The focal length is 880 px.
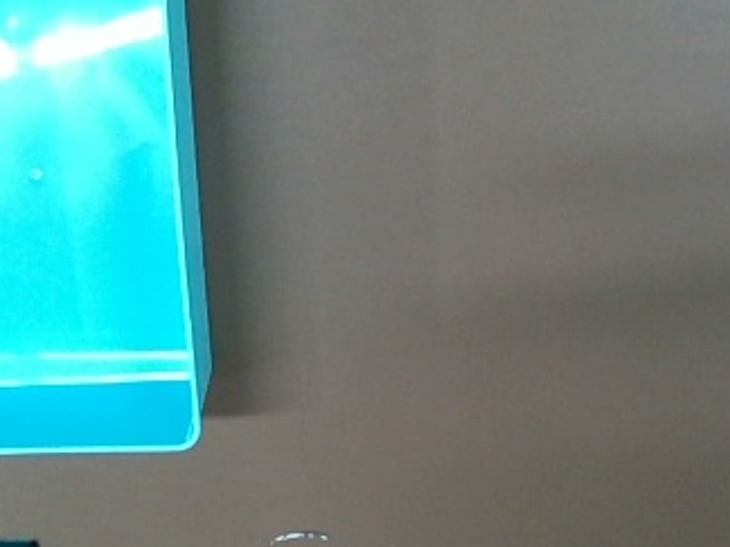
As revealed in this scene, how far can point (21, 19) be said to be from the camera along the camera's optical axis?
57.6 cm

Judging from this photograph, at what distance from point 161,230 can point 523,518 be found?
341 mm

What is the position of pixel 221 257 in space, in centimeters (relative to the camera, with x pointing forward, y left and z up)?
(61.1, 10.0, 1.1)

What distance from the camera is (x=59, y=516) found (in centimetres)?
65.3

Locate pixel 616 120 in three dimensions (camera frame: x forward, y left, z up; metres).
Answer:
(0.593, -0.170, 0.104)

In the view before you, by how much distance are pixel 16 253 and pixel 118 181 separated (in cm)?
9.0

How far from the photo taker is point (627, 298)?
61.9 cm

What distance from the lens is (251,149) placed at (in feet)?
1.953

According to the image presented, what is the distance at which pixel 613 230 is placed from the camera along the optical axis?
0.609 m

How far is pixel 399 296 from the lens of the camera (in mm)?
618

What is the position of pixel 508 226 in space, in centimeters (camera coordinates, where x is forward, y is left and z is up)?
(60.8, -9.9, 3.3)

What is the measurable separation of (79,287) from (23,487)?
6.40 inches

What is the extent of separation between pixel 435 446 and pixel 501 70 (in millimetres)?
272

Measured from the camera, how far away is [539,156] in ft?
1.961

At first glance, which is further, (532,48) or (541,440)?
(541,440)

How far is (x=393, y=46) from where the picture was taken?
22.89 inches

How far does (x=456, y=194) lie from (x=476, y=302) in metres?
0.078

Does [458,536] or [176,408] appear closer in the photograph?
[176,408]

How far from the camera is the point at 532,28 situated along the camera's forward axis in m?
0.579

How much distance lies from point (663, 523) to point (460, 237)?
26.9cm
